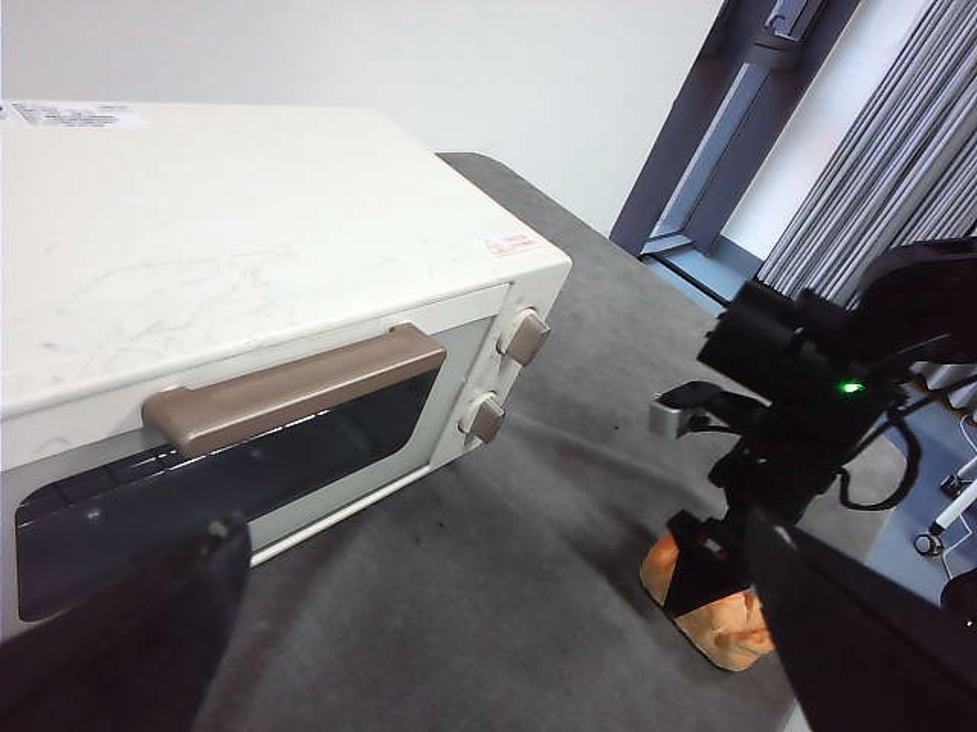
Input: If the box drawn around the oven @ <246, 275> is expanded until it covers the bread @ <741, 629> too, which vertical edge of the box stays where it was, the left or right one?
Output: left
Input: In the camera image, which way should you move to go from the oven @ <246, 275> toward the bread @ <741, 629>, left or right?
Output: right
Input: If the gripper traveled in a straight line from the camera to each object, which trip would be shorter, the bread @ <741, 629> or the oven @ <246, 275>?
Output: the oven
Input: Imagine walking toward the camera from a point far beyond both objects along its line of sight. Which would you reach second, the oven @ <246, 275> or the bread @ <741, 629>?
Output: the oven
